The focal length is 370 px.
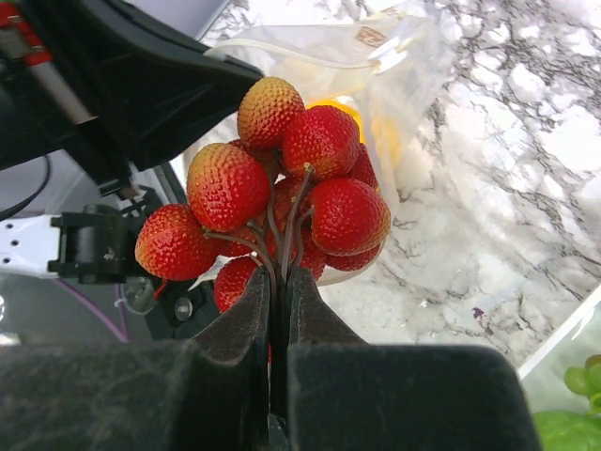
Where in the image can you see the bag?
(405, 65)

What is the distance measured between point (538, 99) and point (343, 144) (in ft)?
0.81

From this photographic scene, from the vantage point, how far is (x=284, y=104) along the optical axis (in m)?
0.18

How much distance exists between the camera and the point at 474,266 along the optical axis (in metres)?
0.32

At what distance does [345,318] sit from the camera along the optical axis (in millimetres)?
377

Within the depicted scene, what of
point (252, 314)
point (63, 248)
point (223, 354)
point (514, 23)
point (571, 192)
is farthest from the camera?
point (63, 248)

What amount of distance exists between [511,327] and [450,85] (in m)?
0.23

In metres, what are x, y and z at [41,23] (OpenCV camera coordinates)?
(-0.084, -0.066, 0.117)

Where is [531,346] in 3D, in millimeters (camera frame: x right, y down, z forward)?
(184, 95, 294)

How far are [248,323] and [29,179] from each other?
734mm

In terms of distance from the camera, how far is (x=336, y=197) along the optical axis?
16.1 centimetres

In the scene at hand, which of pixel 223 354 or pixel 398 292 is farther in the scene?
pixel 398 292

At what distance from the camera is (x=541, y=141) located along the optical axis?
0.31 meters

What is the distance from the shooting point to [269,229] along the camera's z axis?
0.16 meters

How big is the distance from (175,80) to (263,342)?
146mm

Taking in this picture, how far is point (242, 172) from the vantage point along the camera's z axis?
6.08 inches

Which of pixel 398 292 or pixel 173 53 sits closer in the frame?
pixel 173 53

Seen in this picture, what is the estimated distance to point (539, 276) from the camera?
297mm
